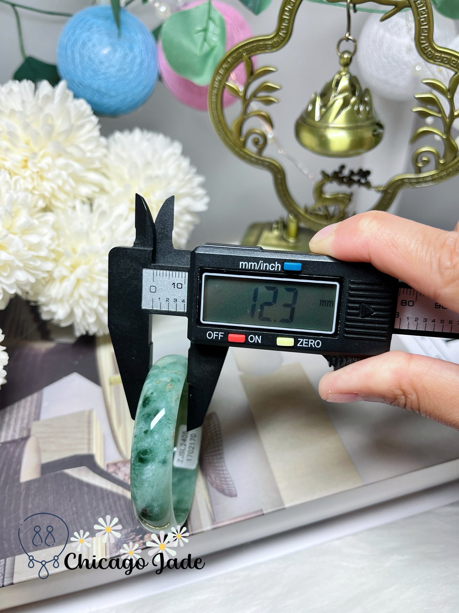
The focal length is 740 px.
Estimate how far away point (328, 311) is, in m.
0.26
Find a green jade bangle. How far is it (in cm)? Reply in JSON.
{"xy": [164, 448], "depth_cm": 25.5}
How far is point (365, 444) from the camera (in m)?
0.31
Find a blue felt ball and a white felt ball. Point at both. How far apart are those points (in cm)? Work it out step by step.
Blue felt ball: at (108, 60), depth ≈ 33.8 cm
White felt ball: at (396, 54), depth ≈ 34.4 cm
Difference across the image ≈ 13.3 cm
Depth difference = 34.4 − 33.8 = 0.6 cm
Distance = √(difference across the image² + depth difference²) = √(13.3² + 0.6²) = 13.3 cm
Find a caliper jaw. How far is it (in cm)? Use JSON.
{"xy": [130, 304], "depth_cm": 27.0}
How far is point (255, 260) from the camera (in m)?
0.26
